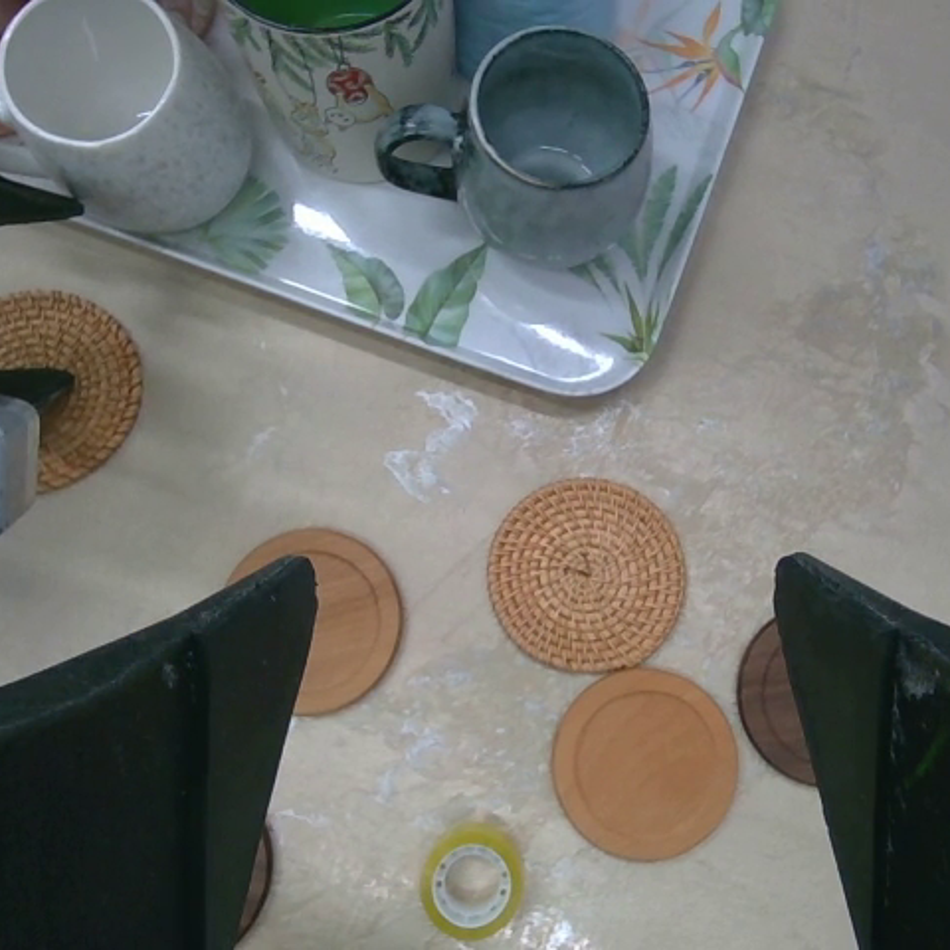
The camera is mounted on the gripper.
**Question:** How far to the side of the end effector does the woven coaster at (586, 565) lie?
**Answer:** 2.0 cm right

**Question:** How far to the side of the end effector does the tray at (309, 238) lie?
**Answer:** 12.6 cm left

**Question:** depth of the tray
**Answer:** 41.3 cm

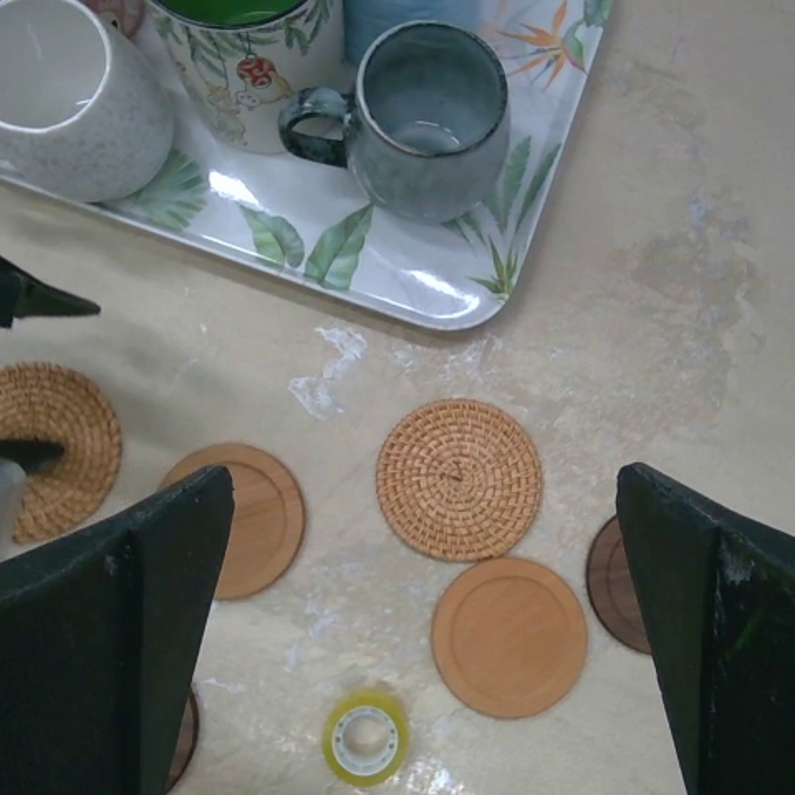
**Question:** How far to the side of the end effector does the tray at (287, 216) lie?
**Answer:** 8.8 cm left

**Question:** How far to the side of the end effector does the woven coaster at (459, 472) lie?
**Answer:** 2.0 cm right

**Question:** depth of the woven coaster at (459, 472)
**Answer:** 39.3 cm

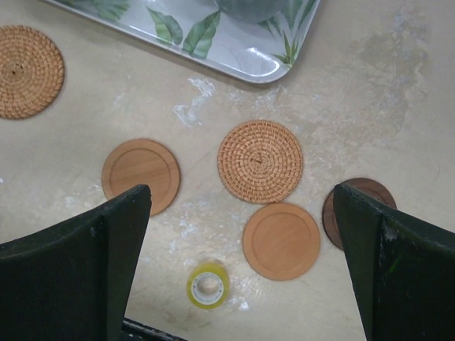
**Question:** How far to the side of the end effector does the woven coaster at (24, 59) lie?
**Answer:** 25.3 cm left

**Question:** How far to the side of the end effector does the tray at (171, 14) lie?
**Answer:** 8.3 cm left

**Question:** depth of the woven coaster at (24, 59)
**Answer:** 35.4 cm

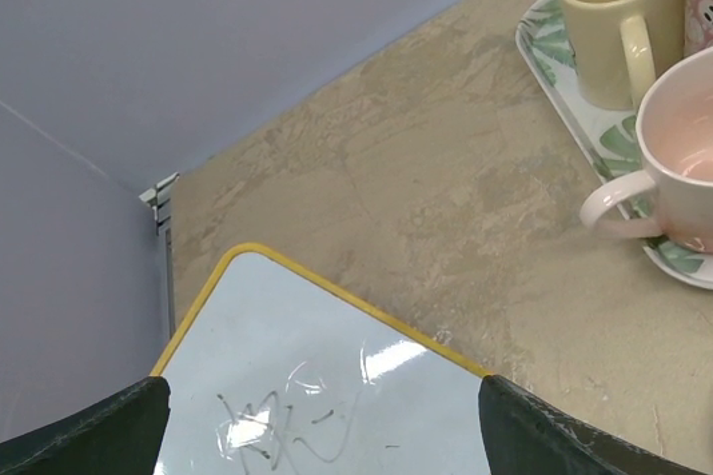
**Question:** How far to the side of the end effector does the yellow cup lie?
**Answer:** 17.5 cm right

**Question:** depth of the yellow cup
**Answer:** 31.4 cm

